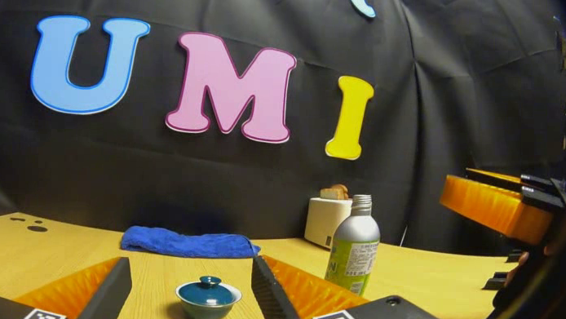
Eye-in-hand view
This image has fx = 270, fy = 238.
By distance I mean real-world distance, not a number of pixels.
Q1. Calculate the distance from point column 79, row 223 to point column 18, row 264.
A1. ~37.8 cm

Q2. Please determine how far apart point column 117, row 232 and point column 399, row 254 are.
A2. ~80.8 cm

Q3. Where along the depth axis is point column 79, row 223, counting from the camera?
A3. ~56.3 cm

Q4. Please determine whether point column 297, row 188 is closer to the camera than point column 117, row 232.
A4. no

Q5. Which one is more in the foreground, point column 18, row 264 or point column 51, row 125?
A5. point column 18, row 264

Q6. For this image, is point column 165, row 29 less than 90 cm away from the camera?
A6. yes

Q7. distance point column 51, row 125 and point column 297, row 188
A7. ~75.3 cm

